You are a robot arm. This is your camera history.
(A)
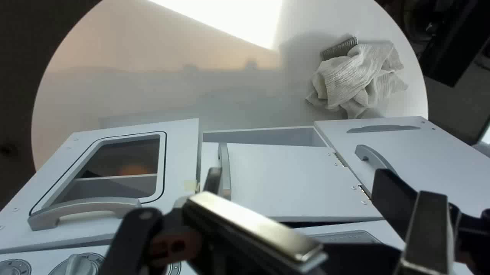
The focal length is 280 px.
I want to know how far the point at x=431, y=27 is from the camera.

~1301 mm

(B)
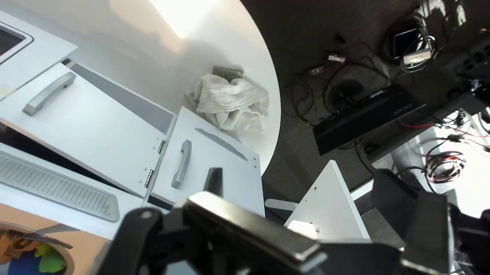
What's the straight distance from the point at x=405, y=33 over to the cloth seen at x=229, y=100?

~1077 mm

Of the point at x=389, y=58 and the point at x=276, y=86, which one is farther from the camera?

the point at x=389, y=58

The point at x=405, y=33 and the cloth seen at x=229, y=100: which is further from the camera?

the point at x=405, y=33

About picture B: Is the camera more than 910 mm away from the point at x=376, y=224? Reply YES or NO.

YES

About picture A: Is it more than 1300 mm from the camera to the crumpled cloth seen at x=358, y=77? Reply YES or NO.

NO

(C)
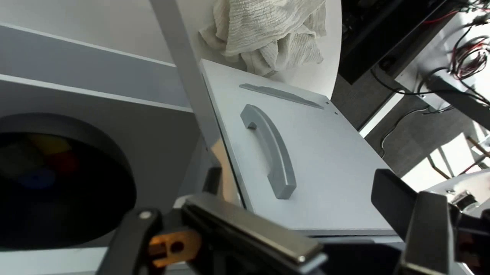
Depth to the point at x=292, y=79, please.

~537 mm

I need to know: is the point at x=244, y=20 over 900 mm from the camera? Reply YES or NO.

NO

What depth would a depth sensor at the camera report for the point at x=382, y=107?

~1739 mm

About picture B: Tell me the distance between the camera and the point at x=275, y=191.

~1958 mm

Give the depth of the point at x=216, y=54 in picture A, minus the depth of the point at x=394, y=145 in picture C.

-1452 mm

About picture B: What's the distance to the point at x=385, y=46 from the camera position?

~1378 mm

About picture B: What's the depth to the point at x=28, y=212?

~352 mm

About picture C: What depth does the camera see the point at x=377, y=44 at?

~1096 mm

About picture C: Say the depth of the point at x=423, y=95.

~1570 mm

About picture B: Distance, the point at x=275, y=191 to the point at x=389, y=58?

~1079 mm

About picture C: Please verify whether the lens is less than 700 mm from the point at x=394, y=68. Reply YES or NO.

NO

